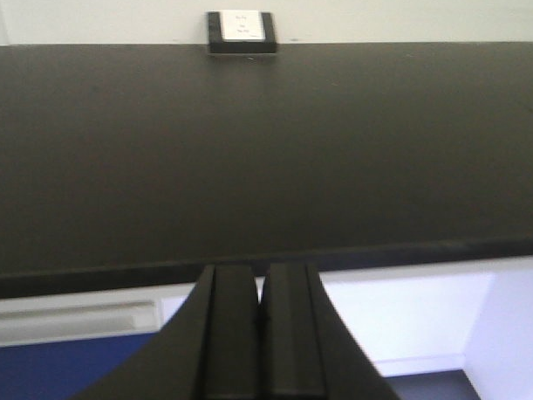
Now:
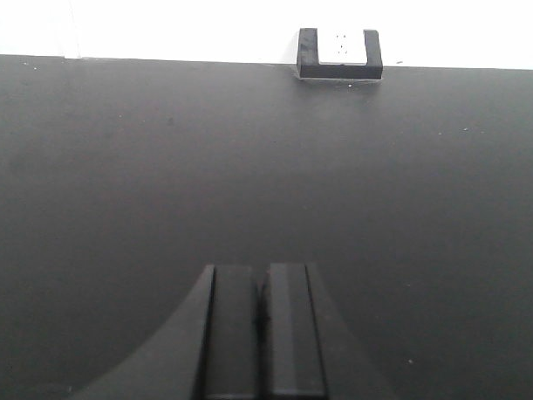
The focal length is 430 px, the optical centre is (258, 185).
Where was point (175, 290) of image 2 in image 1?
[105, 190]
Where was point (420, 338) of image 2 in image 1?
[274, 200]
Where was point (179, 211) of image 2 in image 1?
[106, 146]
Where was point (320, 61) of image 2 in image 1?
[225, 39]
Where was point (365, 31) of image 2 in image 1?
[262, 13]
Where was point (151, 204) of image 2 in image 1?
[82, 144]
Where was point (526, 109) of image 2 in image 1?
[387, 69]
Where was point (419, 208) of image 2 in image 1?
[290, 134]
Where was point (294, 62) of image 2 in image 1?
[203, 42]
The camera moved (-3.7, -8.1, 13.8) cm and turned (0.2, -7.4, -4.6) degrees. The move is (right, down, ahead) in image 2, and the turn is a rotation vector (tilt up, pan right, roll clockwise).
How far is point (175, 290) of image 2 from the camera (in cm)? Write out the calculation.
Same point in image 1: (105, 190)
Lens distortion: small
With the camera's turn undone = (105, 190) rotated by (-0.2, 7.4, 4.6) degrees = (165, 182)
Parallax in y = 182 - 290 = -108 px
Pixels from centre = 182 - 185 = -3 px
Depth = (focal length * move down - pixels from centre * move ahead) / parallax = (430 * (-8.1) - (-3) * 13.8) / (-108) = (-3483 - (-41.4)) / (-108) = -3441.6 / (-108) = 31.9 cm
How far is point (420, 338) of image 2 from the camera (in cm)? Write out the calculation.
Same point in image 1: (274, 200)
Lens distortion: small
With the camera's turn undone = (274, 200) rotated by (-0.2, 7.4, 4.6) degrees = (329, 205)
Parallax in y = 205 - 338 = -133 px
Pixels from centre = 205 - 185 = 20 px
Depth = (focal length * move down - pixels from centre * move ahead) / parallax = (430 * (-8.1) - 20 * 13.8) / (-133) = (-3483 - 276) / (-133) = -3759 / (-133) = 28.3 cm
